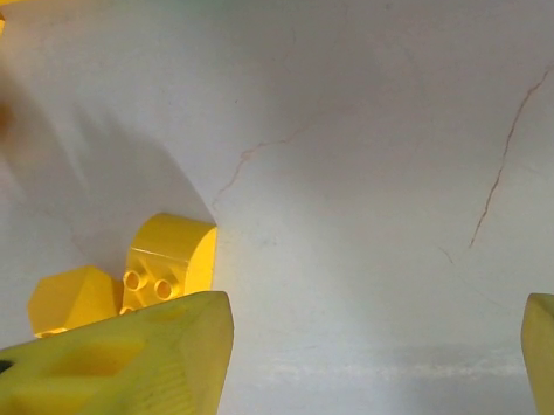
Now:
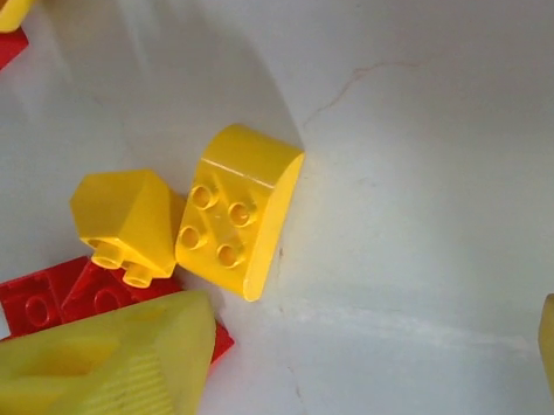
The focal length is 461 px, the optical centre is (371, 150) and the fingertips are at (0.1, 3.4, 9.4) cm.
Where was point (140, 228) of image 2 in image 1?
[87, 315]
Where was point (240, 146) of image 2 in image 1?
[161, 231]
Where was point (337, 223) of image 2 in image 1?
[252, 281]
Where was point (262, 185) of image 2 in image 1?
[179, 261]
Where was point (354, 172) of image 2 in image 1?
[259, 236]
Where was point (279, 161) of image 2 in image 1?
[193, 238]
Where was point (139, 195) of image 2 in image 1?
[83, 287]
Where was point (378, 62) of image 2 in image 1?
[258, 143]
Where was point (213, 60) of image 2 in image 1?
[133, 164]
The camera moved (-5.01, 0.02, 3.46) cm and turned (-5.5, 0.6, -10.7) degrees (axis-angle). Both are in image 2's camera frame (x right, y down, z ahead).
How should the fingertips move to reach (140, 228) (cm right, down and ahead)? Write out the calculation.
Same point in image 1: (87, 315)
Lens distortion: small
With the camera's turn undone = (87, 315) rotated by (5.5, -0.6, 10.7) degrees = (66, 213)
Disparity in x = 66 − 140 = -74 px
Pixels from centre = 66 − 371 = -305 px
Depth = (focal length × move right − pixels from centre × move ahead) / disparity = (461 × (-5.01) − (-305) × 3.46) / (-74) = (-2309.61 − (-1055.3)) / (-74) = -1254.31 / (-74) = 17.0 cm
Right of the camera = (x − centre x) × depth / focal length = (140 − 371) × 17.0 / 461 = -8.5 cm
Down from the camera = (y − centre y) × depth / focal length = (228 − 150) × 17.0 / 461 = 2.9 cm
From the fingertips = (right, down, depth) − fingertips = (-8.5, 2.9, 17.0) − (0.1, 3.4, 9.4) = (-8.6, -0.5, 7.6) cm
Between the fingers? no
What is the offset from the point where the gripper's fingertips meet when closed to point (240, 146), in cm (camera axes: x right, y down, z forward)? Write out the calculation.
Same point in image 1: (161, 231)
Lens distortion: small
With the camera's turn undone = (161, 231) rotated by (5.5, -0.6, 10.7) degrees = (150, 146)
Disparity in x = 150 − 240 = -90 px
Pixels from centre = 150 − 371 = -221 px
Depth = (focal length × move right − pixels from centre × move ahead) / disparity = (461 × (-5.01) − (-221) × 3.46) / (-90) = (-2309.61 − (-764.66)) / (-90) = -1544.95 / (-90) = 17.2 cm
Right of the camera = (x − centre x) × depth / focal length = (240 − 371) × 17.2 / 461 = -4.9 cm
Down from the camera = (y − centre y) × depth / focal length = (146 − 150) × 17.2 / 461 = -0.1 cm
From the fingertips = (right, down, depth) − fingertips = (-4.9, -0.1, 17.2) − (0.1, 3.4, 9.4) = (-5.0, -3.5, 7.8) cm
Between the fingers? no
